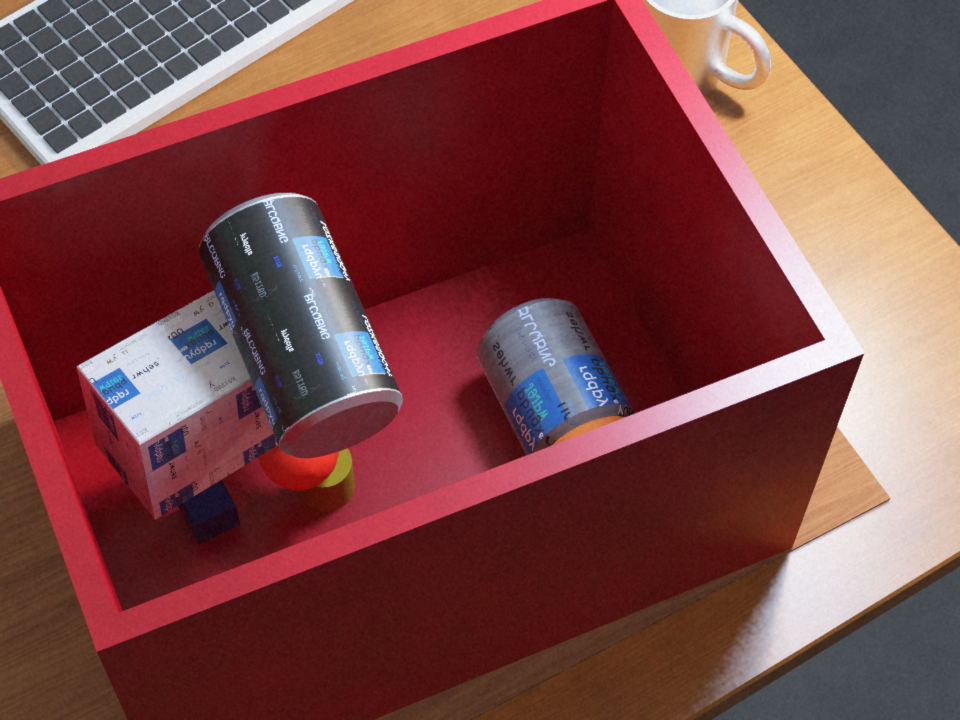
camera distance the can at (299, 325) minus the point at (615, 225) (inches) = -8.7
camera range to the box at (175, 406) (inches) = 36.6
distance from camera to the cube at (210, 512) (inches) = 41.0
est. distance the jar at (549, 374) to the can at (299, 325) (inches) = 7.7
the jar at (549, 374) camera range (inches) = 41.1
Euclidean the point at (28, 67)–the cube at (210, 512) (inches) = 14.3
